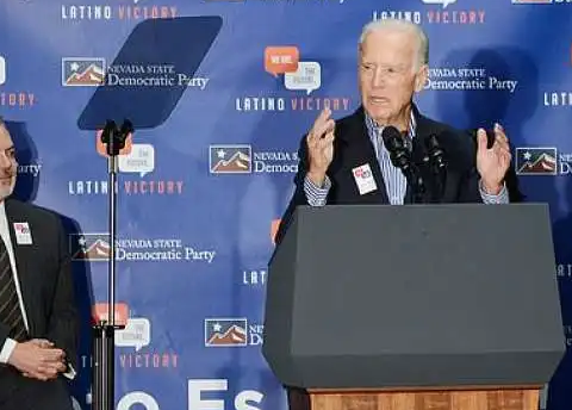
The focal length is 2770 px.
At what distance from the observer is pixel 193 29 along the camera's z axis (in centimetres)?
954

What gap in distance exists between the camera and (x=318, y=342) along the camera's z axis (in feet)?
16.2

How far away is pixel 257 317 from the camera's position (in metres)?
9.52

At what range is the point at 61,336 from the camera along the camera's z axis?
8.94m

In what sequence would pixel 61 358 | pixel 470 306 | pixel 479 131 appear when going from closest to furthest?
1. pixel 470 306
2. pixel 479 131
3. pixel 61 358

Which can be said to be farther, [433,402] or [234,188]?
[234,188]

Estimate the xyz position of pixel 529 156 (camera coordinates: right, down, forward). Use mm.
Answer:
(852, -169, 9697)

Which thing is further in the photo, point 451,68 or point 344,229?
point 451,68

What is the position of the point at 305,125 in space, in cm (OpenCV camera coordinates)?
(7, -27, 960)

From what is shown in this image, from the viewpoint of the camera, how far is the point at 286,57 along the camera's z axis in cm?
959

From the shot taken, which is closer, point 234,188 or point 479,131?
point 479,131

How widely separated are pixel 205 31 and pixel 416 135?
1.62 meters

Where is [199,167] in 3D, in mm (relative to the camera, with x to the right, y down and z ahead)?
(-297, -129, 9552)

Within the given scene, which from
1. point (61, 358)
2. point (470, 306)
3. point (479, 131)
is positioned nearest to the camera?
point (470, 306)

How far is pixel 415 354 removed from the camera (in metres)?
4.96

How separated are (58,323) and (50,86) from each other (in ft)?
3.09

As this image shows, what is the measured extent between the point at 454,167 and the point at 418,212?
2.69 metres

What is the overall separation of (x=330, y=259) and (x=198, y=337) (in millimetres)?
4520

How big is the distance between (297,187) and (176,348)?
1.85 m

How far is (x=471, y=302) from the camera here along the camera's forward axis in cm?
505

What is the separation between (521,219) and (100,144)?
4.51 metres

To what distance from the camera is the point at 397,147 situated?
5679 millimetres

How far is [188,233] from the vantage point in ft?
31.3
